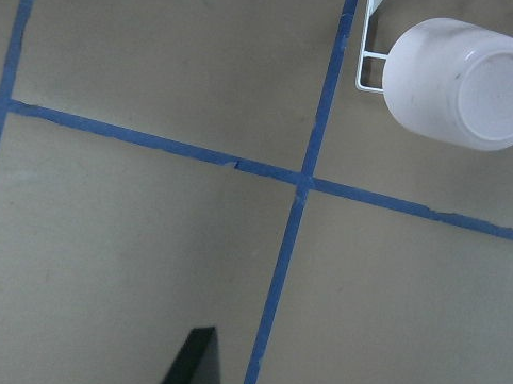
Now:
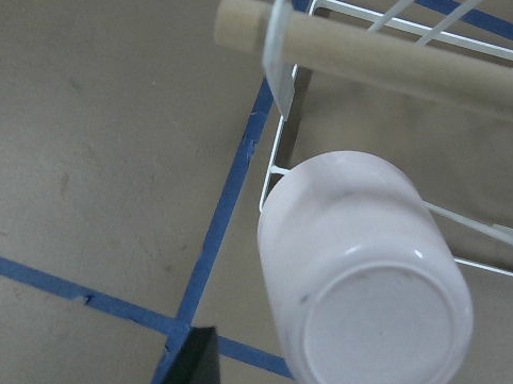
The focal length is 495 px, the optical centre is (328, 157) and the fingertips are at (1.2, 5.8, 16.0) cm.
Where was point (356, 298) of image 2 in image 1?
[485, 75]
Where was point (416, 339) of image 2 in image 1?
out of view
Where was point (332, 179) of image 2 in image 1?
[444, 27]
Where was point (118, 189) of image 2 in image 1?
[248, 79]
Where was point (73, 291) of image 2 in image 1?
[224, 159]
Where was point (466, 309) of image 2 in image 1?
out of view
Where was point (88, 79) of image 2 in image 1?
out of view
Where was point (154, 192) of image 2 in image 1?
[275, 79]
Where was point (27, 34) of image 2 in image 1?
out of view
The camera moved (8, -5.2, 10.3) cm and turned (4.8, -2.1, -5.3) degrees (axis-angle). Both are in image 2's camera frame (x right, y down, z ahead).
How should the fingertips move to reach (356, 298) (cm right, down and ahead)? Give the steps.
In image 1: (485, 75)
Lens distortion: small
With the camera's turn undone = (485, 75) rotated by (-4.8, 2.1, 5.3) degrees = (509, 132)
Shift in y = 132 - 298 = -166 px
Pixels from centre = 132 - 157 = -25 px
Depth = (focal length × move down - pixels from centre × move ahead) / shift = (495 × (-5.2) - (-25) × 10.3) / (-166) = (-2574 - (-257.5)) / (-166) = -2316.5 / (-166) = 14.0 cm
Right of the camera = (x - centre x) × depth / focal length = (356 - 328) × 14.0 / 495 = 0.8 cm
Down from the camera = (y - centre y) × depth / focal length = (298 - 157) × 14.0 / 495 = 4.0 cm
Offset = (right, down, depth) - fingertips = (0.8, 4.0, 14.0) - (1.2, 5.8, 16.0) = (-0.4, -1.8, -2.0) cm
If I closed now, would that point be between the fingertips? no
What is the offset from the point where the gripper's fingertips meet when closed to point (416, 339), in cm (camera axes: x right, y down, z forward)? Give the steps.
In image 1: out of view, so can't triangulate
Depth by eye ≈ 14.1 cm
Right of the camera = (x - centre x) × depth / focal length = (416 - 328) × 14.1 / 495 = 2.5 cm
Down from the camera = (y - centre y) × depth / focal length = (339 - 157) × 14.1 / 495 = 5.2 cm
Offset = (right, down, depth) - fingertips = (2.5, 5.2, 14.1) - (1.2, 5.8, 16.0) = (1.3, -0.6, -1.9) cm
If I closed now, would that point be between the fingertips? yes
